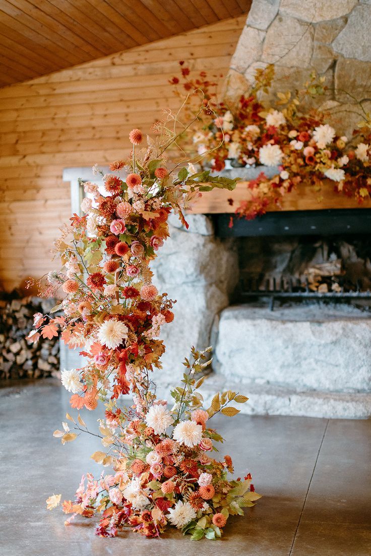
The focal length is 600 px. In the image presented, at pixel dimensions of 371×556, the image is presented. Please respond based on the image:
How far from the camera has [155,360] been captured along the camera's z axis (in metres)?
2.39

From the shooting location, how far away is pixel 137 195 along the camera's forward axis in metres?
2.30

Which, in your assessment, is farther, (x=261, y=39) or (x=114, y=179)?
(x=261, y=39)

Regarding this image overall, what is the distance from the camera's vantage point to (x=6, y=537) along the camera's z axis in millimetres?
2346

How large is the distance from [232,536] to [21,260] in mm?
4134

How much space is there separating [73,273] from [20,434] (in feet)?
5.90

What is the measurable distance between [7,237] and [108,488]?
3.87 meters

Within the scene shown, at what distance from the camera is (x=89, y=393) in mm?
2320

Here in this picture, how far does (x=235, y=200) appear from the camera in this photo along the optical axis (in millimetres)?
4301

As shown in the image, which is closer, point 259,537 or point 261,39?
point 259,537

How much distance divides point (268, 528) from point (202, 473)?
13.1 inches

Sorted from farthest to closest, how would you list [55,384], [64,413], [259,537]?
[55,384], [64,413], [259,537]

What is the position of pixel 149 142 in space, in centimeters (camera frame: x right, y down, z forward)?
(-14, -53, 233)

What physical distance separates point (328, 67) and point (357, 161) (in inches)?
29.0

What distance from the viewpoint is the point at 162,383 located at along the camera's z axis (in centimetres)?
440

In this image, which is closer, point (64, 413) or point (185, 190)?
point (185, 190)

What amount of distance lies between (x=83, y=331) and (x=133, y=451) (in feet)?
1.88

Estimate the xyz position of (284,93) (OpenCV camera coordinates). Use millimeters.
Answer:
(713, -1328, 4312)

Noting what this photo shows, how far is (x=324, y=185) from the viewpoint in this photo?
4.16m

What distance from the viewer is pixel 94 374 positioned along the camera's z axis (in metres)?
2.35

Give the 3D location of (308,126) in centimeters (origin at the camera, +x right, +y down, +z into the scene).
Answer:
(84, -103, 409)

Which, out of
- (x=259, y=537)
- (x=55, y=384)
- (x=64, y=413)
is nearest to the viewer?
(x=259, y=537)

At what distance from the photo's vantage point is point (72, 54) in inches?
211
